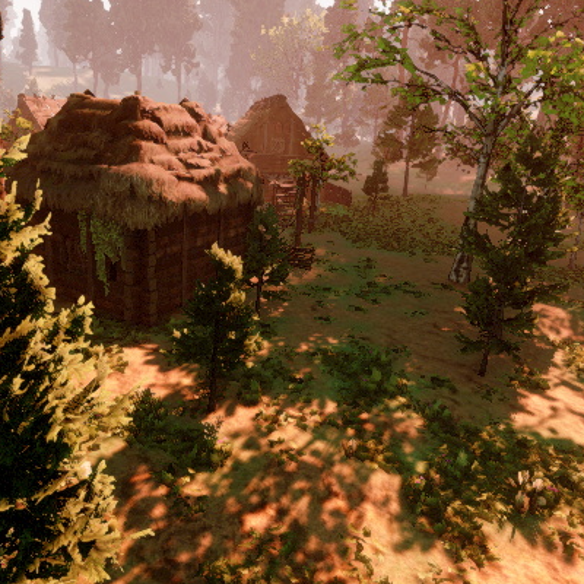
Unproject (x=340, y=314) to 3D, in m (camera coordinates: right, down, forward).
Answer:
(1.67, 0.75, 16.73)

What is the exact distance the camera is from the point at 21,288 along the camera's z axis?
405 cm

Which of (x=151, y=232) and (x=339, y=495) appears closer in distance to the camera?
(x=339, y=495)

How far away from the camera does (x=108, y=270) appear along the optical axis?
550 inches

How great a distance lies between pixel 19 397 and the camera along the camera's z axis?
10.9 ft

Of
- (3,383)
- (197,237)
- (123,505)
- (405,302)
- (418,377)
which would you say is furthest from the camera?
(405,302)

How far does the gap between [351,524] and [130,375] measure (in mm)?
6161

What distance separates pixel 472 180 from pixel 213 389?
4817 cm

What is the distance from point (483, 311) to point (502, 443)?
344 centimetres

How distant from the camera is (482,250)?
1502 cm

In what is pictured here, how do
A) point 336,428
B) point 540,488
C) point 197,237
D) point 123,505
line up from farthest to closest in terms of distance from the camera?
point 197,237 → point 336,428 → point 540,488 → point 123,505

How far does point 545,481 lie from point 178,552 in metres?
6.64

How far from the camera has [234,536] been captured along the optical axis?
24.4 ft

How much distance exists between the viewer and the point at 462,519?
26.8ft

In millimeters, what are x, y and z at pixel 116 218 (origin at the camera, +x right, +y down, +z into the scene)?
(-4869, -2053, 12477)

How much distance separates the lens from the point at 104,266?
13941mm

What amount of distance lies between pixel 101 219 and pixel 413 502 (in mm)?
10280

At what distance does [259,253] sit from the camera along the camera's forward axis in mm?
13799

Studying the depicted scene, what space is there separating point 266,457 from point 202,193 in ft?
26.9

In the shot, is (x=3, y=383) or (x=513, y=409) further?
(x=513, y=409)

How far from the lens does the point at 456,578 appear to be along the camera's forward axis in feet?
23.6

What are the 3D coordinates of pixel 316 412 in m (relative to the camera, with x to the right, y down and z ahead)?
(0.50, 2.65, 10.67)

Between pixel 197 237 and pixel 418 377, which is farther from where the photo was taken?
pixel 197 237
